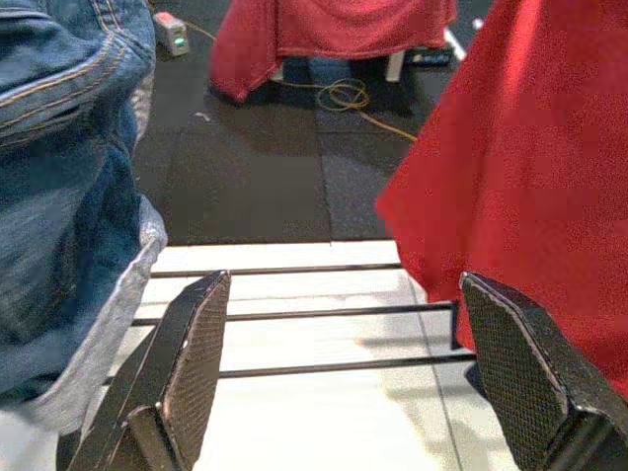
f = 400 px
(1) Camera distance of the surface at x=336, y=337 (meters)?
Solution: about 0.924 metres
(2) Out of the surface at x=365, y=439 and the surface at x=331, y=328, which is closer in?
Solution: the surface at x=365, y=439
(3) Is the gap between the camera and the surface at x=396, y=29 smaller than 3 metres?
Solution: yes
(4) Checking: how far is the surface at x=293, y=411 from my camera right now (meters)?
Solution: about 0.833 metres
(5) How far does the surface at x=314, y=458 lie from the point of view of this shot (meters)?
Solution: about 0.784 metres
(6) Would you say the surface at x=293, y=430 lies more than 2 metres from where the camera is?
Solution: no
